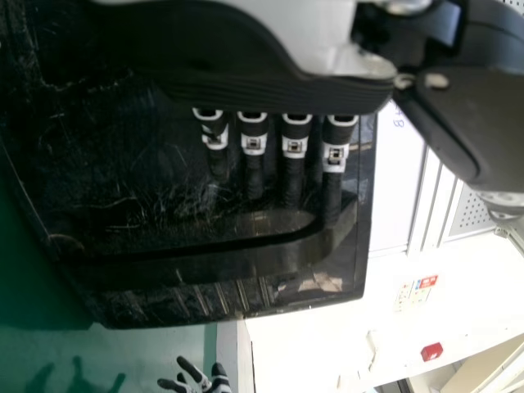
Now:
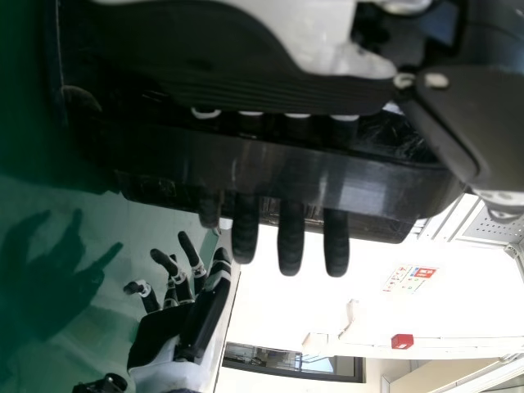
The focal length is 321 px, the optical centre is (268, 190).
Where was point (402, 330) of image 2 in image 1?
[427, 341]
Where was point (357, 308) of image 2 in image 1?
[376, 337]
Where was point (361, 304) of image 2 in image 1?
[379, 331]
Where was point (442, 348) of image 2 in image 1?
[473, 342]
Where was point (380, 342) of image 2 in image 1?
[411, 360]
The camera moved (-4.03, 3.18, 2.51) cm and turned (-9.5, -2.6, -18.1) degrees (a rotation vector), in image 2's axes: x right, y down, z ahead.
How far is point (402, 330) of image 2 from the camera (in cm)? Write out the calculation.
Match in image 1: (427, 341)
Lens distortion: too large to triangulate
Estimated depth ≈ 113.3 cm
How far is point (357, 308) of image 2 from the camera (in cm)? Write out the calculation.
Match in image 1: (376, 337)
Lens distortion: too large to triangulate
Estimated depth ≈ 111.5 cm
